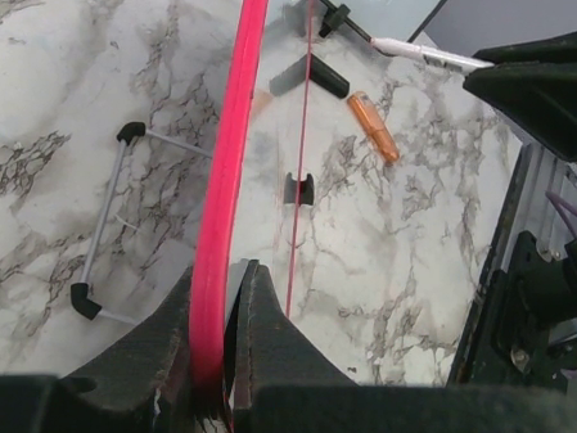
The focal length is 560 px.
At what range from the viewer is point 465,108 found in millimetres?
770

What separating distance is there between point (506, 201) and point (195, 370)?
0.710 m

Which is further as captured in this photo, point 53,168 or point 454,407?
point 53,168

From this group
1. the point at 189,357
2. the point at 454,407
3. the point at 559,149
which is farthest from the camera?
the point at 559,149

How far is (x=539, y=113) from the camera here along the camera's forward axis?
0.335 metres

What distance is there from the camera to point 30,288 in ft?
1.074

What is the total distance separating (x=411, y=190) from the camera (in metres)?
0.612

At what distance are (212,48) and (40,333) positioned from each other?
0.309 m

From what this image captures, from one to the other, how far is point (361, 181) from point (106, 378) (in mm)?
504

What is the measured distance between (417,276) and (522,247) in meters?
0.191

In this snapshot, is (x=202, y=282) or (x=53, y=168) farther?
(x=53, y=168)

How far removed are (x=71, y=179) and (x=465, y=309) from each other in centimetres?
41.1

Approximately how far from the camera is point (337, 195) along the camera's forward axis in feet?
1.760

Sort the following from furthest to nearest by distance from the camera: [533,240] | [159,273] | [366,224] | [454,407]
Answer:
[533,240]
[366,224]
[159,273]
[454,407]

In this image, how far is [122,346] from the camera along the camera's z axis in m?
0.090

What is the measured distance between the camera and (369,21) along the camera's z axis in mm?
635

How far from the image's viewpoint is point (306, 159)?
1.739ft

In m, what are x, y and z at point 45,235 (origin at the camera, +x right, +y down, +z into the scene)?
(-0.156, 0.012, 0.346)

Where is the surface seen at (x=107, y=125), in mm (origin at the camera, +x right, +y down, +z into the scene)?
(-137, -69, 409)

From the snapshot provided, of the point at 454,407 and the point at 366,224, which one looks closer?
the point at 454,407

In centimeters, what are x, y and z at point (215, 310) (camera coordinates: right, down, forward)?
(-1.3, 1.7, 9.9)

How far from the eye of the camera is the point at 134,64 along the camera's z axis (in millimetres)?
449

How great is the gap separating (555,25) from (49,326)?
2.405ft
